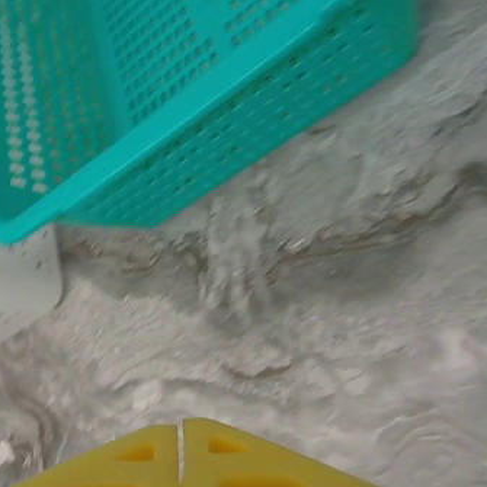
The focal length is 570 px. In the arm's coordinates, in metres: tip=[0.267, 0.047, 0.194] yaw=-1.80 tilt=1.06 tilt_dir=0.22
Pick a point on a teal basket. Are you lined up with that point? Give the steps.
Teal basket: at (164, 28)
Going straight down, the gripper lands at: (465, 481)
Gap right in the picture ≈ -0.134 m
Gap up in the picture ≈ 0.317 m
Picture right, in the arm's axes = (cos(yaw), sin(yaw)) = (cos(-1.80), sin(-1.80)) = (-0.227, -0.974)
Picture up, in the arm's axes = (-sin(yaw), cos(yaw)) = (0.974, -0.227)
Move = gap right * picture right + gap up * picture up = -0.134 * (-0.227, -0.974) + 0.317 * (0.974, -0.227) = (0.339, 0.059) m
Goal = tip + move = (0.267, 0.047) + (0.339, 0.059) = (0.606, 0.106) m
Distance to move = sqrt(0.339^2 + 0.059^2) = 0.344 m
Lined up (within 0.02 m)? 0.344 >= 0.02, so no
